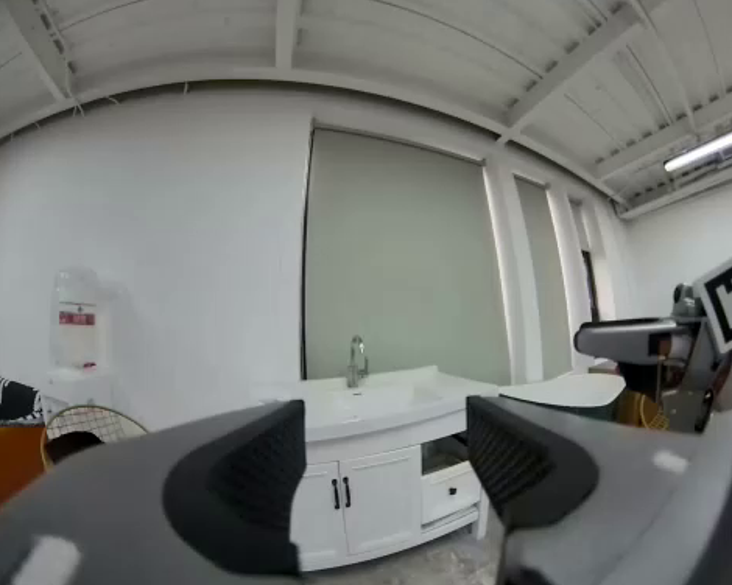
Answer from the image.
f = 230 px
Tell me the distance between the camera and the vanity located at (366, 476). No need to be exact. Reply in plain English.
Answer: Roughly 67 centimeters from the viewpoint.
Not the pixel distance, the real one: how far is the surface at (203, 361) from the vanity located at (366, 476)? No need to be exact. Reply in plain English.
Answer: The distance is about 88 centimeters.
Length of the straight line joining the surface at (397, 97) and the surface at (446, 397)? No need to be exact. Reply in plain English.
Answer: Close to 189 centimeters.
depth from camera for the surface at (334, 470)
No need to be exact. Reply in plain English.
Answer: Close to 65 centimeters.
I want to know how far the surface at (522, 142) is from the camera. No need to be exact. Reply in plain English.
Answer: The depth is 165 centimeters.
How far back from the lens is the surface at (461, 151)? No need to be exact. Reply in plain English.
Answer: Depth: 173 centimeters.
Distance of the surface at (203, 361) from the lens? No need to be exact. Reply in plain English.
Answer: The depth is 98 centimeters.
